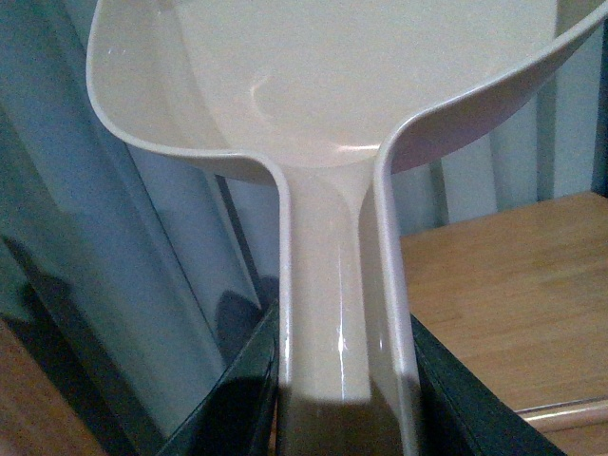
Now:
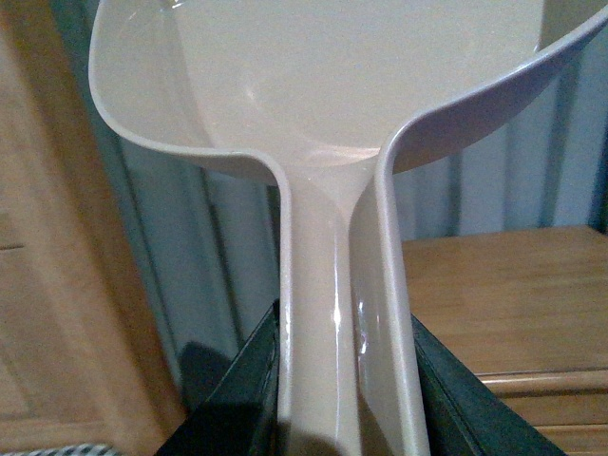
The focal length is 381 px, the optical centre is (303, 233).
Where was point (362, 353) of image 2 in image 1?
moved
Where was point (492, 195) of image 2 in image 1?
[480, 174]
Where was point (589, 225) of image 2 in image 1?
[595, 192]
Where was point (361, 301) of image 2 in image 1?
moved
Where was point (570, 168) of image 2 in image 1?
[565, 132]
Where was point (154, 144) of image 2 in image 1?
moved
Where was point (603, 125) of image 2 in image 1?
out of view
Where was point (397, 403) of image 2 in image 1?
on the gripper
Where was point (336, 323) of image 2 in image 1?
moved
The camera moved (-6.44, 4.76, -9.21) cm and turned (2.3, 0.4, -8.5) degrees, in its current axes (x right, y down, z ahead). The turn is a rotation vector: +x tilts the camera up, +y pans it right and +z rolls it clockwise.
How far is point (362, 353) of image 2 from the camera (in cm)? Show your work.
Match in image 1: it moved, so can't triangulate
Depth by eye ≈ 8.5 cm
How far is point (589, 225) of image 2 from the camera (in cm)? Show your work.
Match in image 1: (595, 192)
Lens distortion: small
With the camera's turn undone = (595, 192) rotated by (-2.3, -0.4, 8.5) degrees = (592, 251)
Parallax in y = 251 − 225 = 26 px
Pixels from centre = 251 − 233 = 18 px
Depth = (focal length × move down − pixels from centre × move ahead) ÷ parallax = (381 × 4.76 − 18 × (-9.21)) ÷ 26 = (1813.56 − (-165.78)) ÷ 26 = 1979.34 ÷ 26 = 76.1 cm
